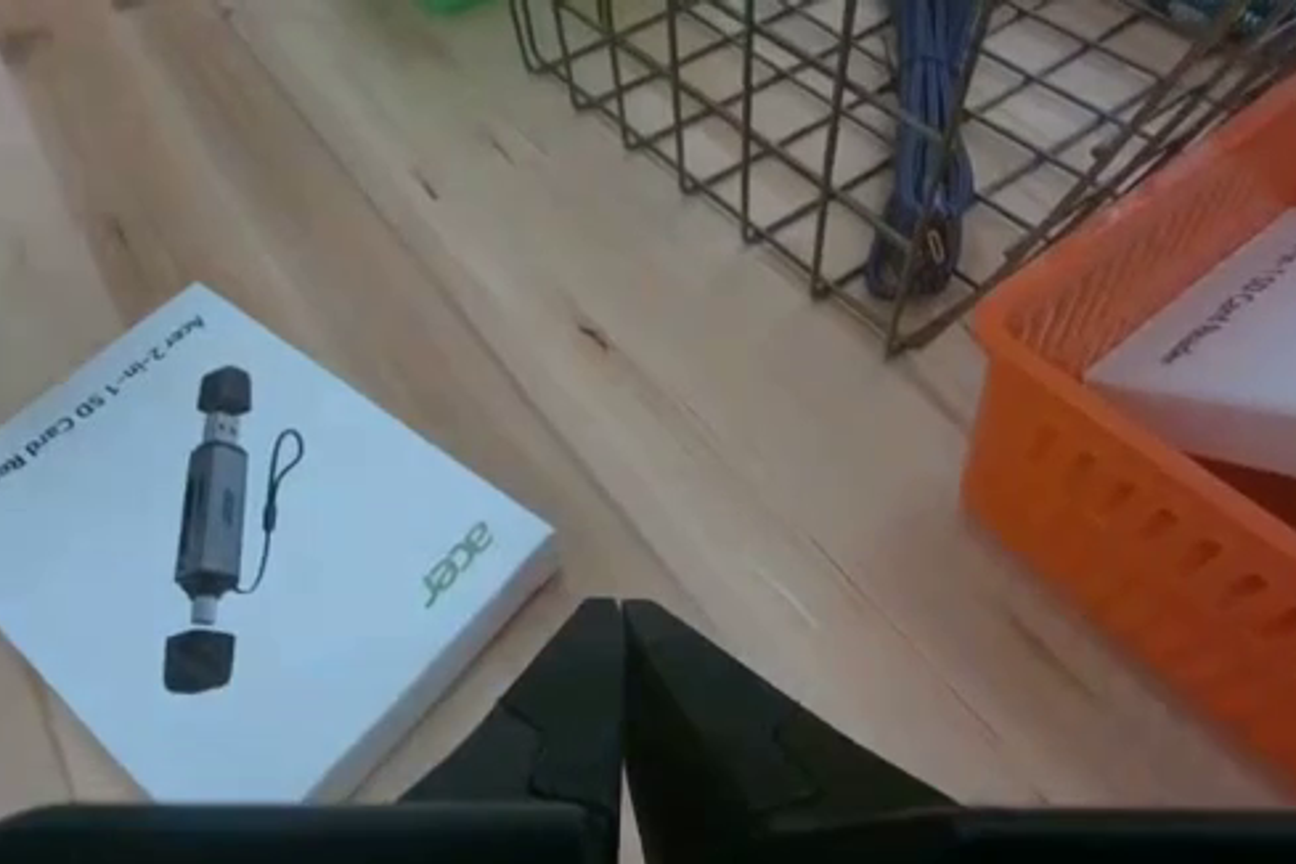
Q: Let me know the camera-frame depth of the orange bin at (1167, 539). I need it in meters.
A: 0.132
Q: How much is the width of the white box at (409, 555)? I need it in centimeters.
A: 8.3
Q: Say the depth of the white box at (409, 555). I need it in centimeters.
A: 17.0
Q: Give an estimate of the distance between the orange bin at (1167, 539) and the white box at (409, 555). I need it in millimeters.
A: 129
